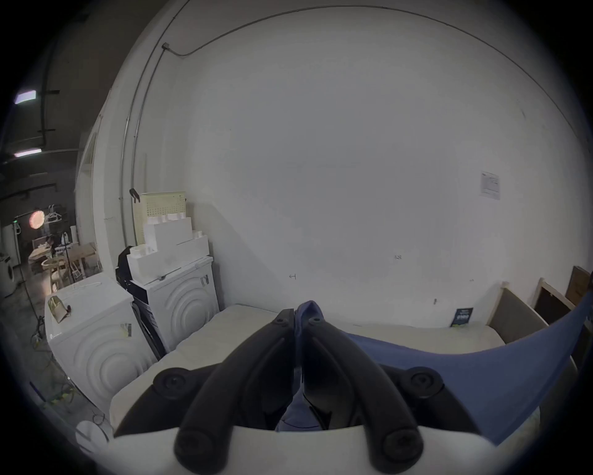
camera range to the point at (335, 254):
1.022 metres
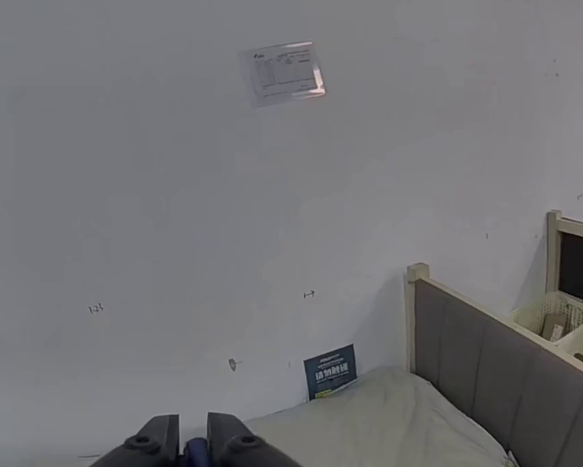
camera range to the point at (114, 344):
0.979 metres
